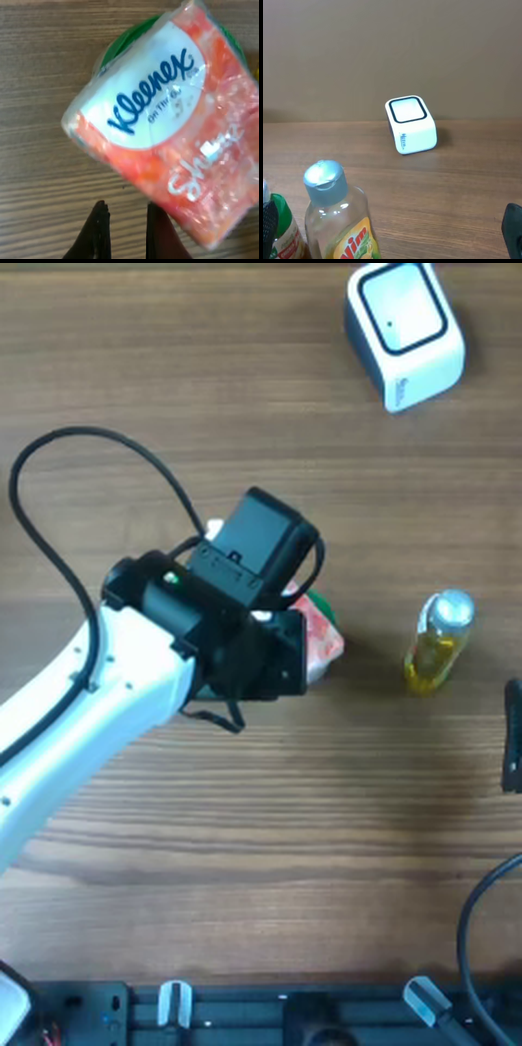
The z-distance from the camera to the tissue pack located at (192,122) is 0.073 m.
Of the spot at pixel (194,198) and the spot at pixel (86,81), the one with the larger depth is the spot at pixel (86,81).
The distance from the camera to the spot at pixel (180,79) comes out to 0.067 m.
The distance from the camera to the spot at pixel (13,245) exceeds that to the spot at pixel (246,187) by 0.110 m.
